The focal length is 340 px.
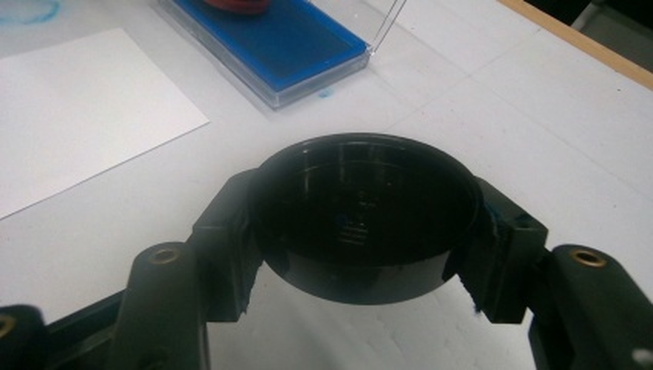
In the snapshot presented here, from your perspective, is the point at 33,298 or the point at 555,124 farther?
the point at 555,124

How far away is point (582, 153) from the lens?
0.234 meters

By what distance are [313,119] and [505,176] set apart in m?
0.125

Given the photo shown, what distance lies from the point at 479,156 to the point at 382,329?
5.14 inches

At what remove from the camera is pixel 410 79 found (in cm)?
24.8

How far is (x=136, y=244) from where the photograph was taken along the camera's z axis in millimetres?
143

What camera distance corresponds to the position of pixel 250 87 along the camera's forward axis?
20.8 cm

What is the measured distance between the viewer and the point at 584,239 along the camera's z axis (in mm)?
189

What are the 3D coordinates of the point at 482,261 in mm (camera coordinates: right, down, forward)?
(37, 18, 79)

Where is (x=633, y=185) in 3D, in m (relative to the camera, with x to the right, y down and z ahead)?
(0.208, 0.001, 0.224)

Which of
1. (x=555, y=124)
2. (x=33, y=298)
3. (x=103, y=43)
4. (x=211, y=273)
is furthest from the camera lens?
(x=555, y=124)

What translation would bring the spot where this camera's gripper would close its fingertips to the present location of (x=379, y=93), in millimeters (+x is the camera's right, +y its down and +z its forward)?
(28, -70, 120)

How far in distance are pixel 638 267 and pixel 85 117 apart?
31.1cm

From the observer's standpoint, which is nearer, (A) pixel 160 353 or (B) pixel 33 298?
(A) pixel 160 353

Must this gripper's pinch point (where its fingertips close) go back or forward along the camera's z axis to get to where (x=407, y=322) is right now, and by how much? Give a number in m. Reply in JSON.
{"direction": "forward", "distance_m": 0.032}

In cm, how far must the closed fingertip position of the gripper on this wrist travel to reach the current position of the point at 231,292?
5.2

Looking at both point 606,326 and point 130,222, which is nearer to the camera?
point 606,326

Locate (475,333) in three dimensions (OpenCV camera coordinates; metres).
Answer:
(0.066, 0.066, 0.147)

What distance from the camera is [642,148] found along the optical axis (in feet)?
0.820

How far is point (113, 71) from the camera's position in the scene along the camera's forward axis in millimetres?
199

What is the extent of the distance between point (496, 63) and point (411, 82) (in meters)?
0.094

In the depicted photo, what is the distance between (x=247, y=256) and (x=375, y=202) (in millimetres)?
34

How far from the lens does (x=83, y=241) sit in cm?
14.0

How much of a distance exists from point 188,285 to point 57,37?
0.233 meters

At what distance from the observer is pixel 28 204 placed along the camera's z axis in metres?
0.145

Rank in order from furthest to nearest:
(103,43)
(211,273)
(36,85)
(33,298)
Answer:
(103,43) > (36,85) > (33,298) > (211,273)

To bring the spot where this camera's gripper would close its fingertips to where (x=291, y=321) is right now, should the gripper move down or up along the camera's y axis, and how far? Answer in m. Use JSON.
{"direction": "down", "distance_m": 0.049}
